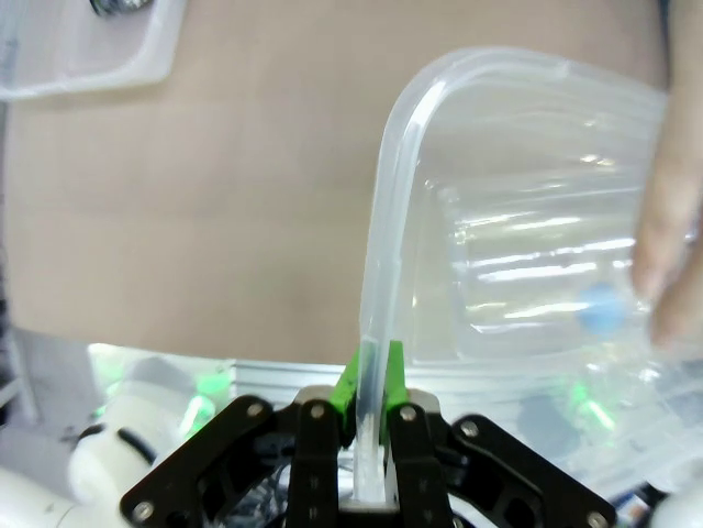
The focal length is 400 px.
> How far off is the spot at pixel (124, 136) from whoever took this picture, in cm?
Estimated at 36.1cm.
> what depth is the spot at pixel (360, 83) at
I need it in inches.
Approximately 14.5in.
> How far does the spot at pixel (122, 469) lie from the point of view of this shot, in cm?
Its depth is about 36.3cm.
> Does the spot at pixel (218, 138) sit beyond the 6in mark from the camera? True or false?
True.
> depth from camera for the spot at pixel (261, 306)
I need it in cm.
41.3cm, roughly.
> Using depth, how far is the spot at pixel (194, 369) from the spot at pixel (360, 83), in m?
Close to 0.455m.
